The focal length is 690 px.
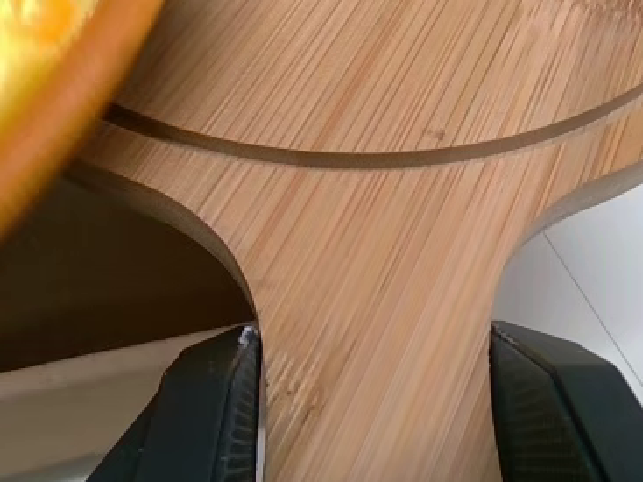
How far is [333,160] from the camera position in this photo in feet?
0.387

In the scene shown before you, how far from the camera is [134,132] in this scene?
0.386 feet

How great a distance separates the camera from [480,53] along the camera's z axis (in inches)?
5.06

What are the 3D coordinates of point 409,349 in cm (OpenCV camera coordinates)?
(1.2, 1.5, 9.7)

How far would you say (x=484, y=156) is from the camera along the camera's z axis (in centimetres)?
11.9

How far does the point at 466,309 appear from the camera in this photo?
101 millimetres

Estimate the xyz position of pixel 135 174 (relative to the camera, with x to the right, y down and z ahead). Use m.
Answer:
(-0.031, -0.011, 0.114)

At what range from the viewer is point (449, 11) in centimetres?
13.3

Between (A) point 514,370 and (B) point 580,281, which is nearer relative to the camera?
(A) point 514,370

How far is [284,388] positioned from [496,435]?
0.094 feet

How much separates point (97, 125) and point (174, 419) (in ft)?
0.209

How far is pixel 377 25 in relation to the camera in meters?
0.131

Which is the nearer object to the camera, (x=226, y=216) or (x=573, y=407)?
(x=573, y=407)

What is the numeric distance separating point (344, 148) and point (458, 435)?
0.169ft

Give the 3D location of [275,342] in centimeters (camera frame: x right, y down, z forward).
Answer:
(-0.6, 1.4, 9.7)

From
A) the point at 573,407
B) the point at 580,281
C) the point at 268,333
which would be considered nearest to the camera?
the point at 573,407

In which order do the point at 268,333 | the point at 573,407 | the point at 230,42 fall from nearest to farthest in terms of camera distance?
the point at 573,407 < the point at 268,333 < the point at 230,42

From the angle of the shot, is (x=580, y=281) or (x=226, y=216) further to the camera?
(x=580, y=281)

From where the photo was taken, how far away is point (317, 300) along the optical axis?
0.101 meters

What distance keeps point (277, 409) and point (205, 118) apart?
0.175ft

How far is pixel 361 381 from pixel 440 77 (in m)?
0.060

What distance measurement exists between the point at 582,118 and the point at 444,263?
0.041m

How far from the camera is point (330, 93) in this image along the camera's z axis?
0.123 m
